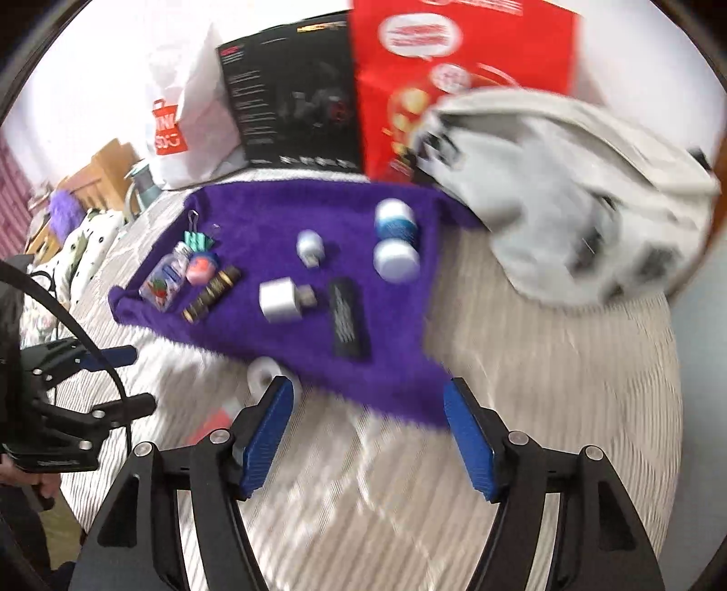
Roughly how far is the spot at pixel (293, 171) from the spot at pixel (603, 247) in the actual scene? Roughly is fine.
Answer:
0.41 m
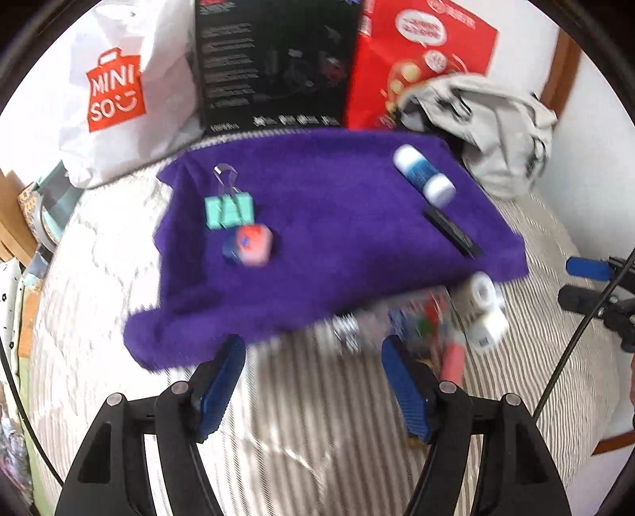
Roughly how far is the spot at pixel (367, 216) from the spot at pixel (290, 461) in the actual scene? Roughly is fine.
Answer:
0.22 m
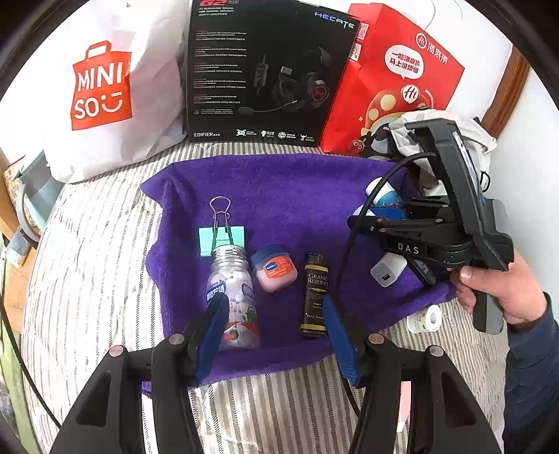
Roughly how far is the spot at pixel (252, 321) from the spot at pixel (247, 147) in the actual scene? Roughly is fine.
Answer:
0.26 m
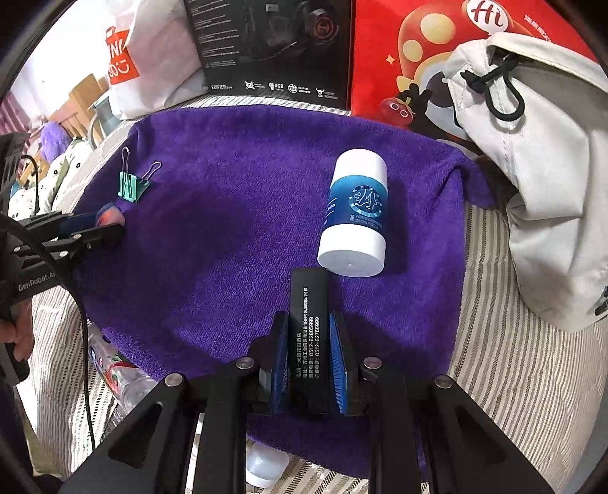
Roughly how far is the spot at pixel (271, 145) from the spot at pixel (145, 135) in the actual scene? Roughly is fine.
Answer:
0.17 m
